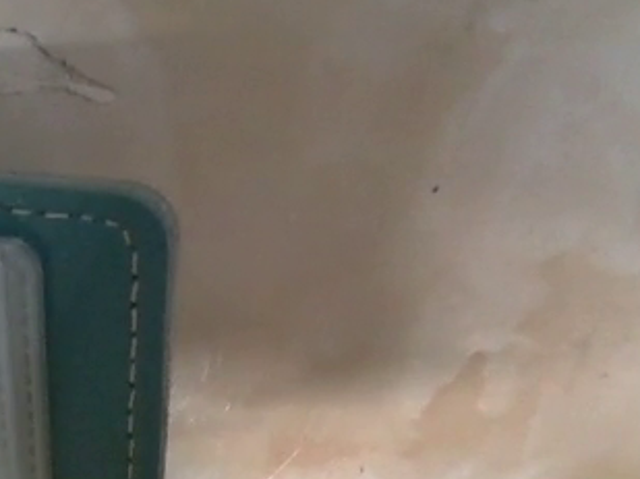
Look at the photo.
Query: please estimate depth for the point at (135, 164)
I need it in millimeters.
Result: 95 mm
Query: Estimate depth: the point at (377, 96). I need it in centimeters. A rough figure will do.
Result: 10 cm
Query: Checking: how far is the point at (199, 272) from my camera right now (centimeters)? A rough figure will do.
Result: 10 cm
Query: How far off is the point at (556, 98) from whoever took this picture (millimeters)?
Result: 109 mm
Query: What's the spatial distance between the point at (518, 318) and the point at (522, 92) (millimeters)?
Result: 33 mm
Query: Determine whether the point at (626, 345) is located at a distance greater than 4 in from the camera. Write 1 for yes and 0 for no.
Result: 1
